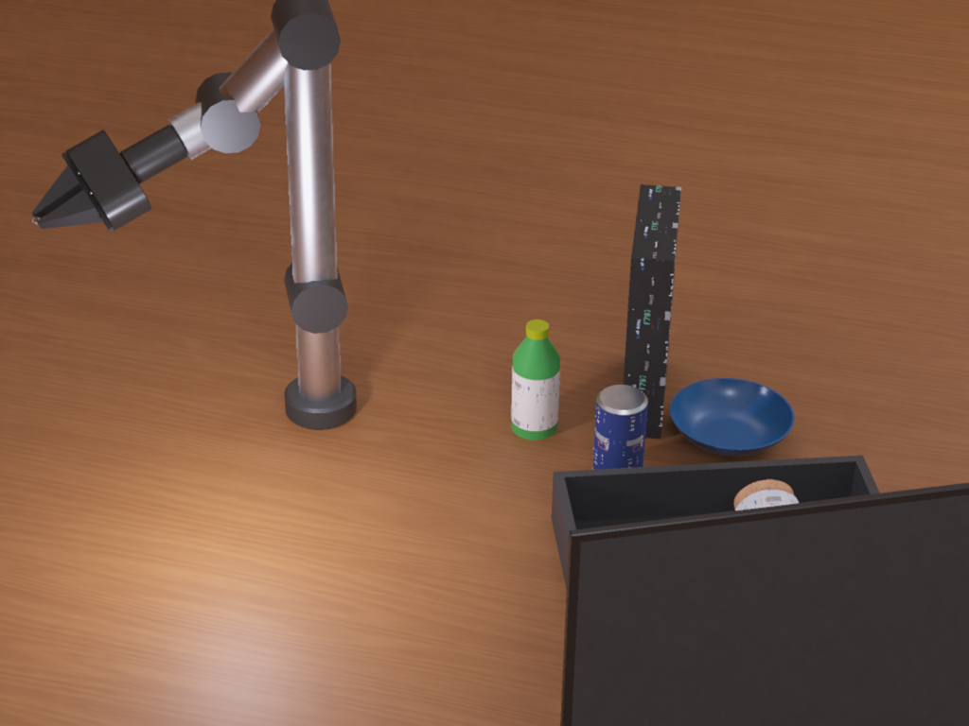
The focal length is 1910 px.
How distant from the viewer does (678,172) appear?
3235 mm

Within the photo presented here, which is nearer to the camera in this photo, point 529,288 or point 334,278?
point 334,278

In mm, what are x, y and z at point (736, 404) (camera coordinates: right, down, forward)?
(349, 57, 2646)

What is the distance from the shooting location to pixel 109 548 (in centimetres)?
239.2

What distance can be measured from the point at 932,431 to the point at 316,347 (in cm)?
84.9

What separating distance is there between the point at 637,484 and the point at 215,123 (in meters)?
0.70

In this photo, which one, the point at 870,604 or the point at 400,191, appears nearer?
the point at 870,604

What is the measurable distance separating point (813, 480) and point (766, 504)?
204 mm

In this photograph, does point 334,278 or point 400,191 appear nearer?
point 334,278

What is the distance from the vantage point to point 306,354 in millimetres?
2562

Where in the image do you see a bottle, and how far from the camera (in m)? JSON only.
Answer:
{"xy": [536, 384], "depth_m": 2.542}

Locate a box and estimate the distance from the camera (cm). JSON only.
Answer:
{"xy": [652, 298], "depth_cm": 247.5}

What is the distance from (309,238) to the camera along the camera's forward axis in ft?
8.07

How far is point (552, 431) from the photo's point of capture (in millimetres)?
2598

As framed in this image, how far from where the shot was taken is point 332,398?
2.61m

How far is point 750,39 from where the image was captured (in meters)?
3.69

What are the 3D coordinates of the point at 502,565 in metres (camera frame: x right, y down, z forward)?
(0.023, 0.252, 2.373)

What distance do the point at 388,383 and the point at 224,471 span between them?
295 mm

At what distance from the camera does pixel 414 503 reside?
2475mm
